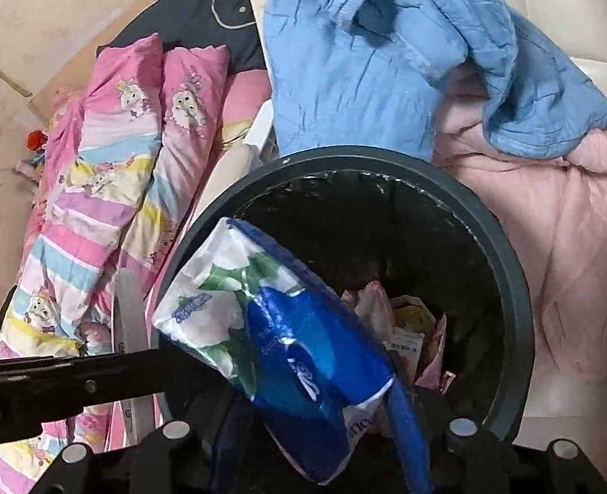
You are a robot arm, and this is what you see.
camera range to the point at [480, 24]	215 mm
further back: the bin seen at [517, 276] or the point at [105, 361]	the bin seen at [517, 276]
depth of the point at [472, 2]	200 mm
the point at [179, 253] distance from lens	278 mm
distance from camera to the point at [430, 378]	360 mm
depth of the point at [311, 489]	213 mm
